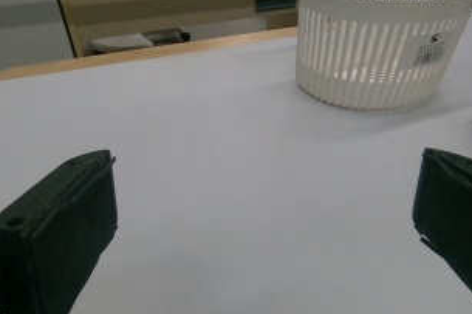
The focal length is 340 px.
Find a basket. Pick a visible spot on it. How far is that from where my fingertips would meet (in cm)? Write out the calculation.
Where the fingertips would meet: at (256, 166), depth ≈ 11.4 cm
Basket: at (384, 34), depth ≈ 26.5 cm
Forward = object depth - fingertip depth = 26.5 - 11.4 = 15.1 cm
Right of the fingertips ≈ 11.4 cm
Down from the fingertips ≈ -9.4 cm
Total distance = √(forward² + right² + down²) = √(15.1² + 11.4² + (-9.4)²) = 21.1 cm
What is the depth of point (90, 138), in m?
0.286
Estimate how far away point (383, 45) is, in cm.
27.1
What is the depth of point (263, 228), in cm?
20.6
